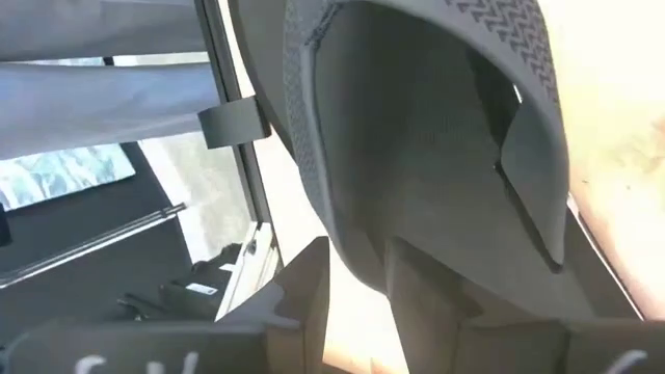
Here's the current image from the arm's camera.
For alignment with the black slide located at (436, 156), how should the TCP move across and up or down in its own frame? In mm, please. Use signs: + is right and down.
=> (33, -20)
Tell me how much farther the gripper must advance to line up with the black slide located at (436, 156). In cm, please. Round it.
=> 4
